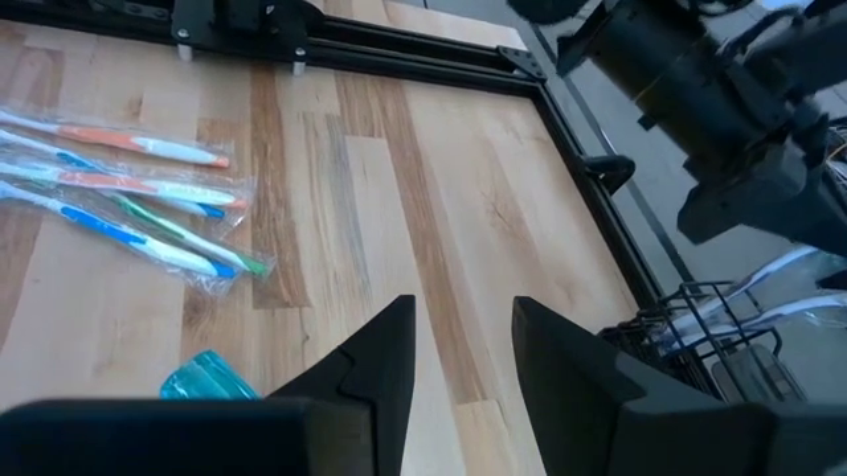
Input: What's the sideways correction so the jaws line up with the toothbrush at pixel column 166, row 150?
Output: left 21.7 cm
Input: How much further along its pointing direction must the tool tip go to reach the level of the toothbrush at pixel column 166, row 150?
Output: 25.1 cm
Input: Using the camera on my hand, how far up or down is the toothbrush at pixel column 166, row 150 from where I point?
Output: up 0.2 cm
